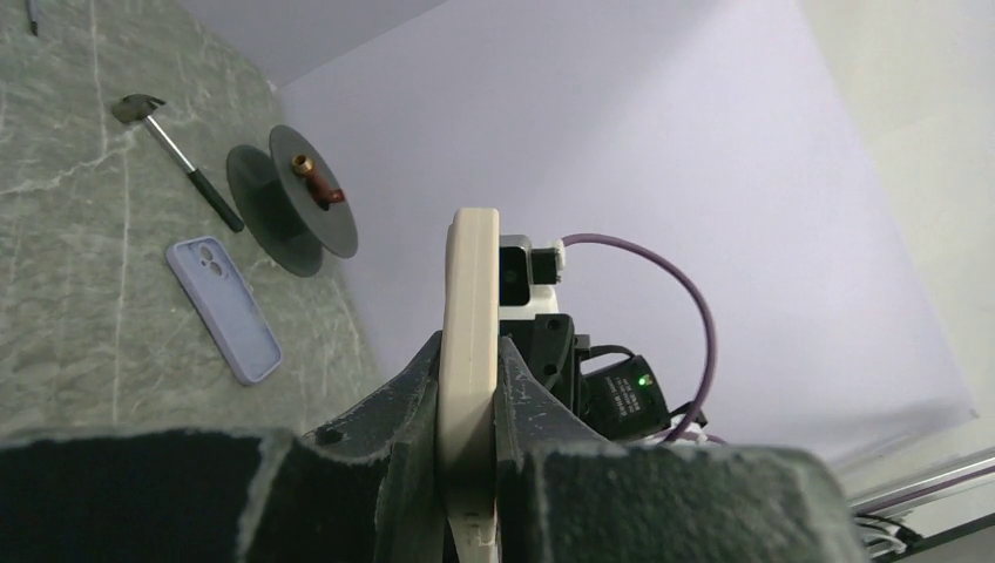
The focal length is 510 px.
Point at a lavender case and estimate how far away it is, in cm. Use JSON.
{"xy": [202, 264], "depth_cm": 50.0}
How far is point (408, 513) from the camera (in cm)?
7.0
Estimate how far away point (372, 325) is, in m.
0.876
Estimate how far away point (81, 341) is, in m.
0.348
